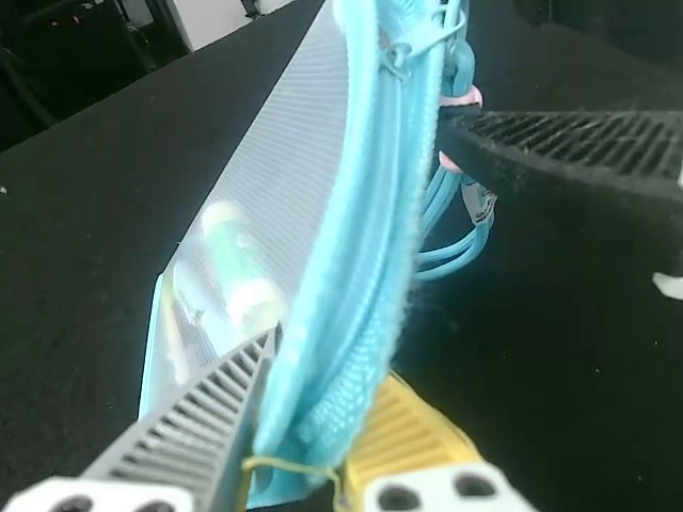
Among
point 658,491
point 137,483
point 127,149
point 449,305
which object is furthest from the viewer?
point 127,149

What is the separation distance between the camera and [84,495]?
67 mm

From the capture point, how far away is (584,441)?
0.660 feet

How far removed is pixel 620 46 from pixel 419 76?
0.294 meters

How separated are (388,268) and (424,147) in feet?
0.096

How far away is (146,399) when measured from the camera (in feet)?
0.785

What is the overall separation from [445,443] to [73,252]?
30.3 cm

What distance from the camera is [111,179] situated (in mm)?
353

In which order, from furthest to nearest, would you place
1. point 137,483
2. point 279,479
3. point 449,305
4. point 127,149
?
point 127,149 > point 449,305 > point 279,479 > point 137,483

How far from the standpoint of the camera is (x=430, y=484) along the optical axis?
72 millimetres

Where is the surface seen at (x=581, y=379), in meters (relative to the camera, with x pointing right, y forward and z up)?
(0.111, 0.215, -0.057)

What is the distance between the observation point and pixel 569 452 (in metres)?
0.200

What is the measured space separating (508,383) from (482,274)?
5.7 centimetres

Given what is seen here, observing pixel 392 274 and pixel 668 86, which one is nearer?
pixel 392 274

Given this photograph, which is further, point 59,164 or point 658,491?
point 59,164

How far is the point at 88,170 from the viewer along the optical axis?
364 millimetres

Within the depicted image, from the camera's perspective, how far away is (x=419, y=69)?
0.114 metres

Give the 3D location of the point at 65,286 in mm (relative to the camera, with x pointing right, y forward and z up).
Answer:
(-164, 304, -23)

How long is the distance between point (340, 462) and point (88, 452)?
0.203 metres

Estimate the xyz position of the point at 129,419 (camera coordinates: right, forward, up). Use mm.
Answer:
(-99, 242, -84)

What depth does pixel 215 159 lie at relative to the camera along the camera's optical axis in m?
0.343

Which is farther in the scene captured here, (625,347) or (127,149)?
(127,149)

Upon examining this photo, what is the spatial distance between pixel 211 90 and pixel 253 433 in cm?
34.9
